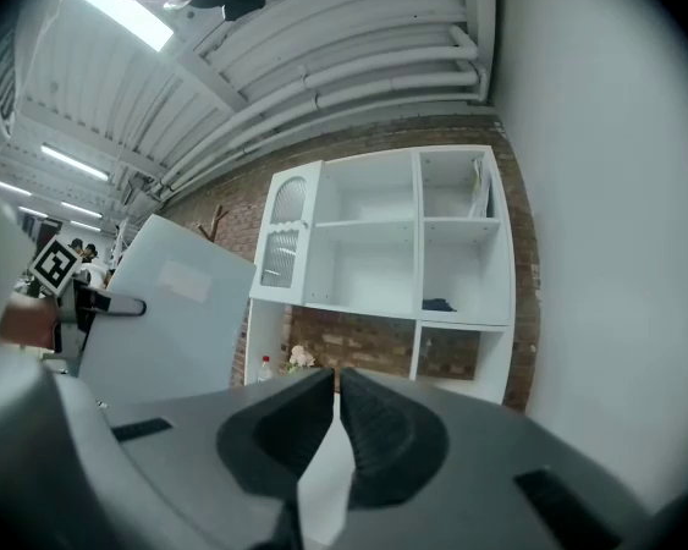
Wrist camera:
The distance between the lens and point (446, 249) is 75cm.
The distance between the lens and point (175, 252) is 26cm.
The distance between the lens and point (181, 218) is 201cm.
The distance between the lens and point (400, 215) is 85cm.
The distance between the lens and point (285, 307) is 108cm.
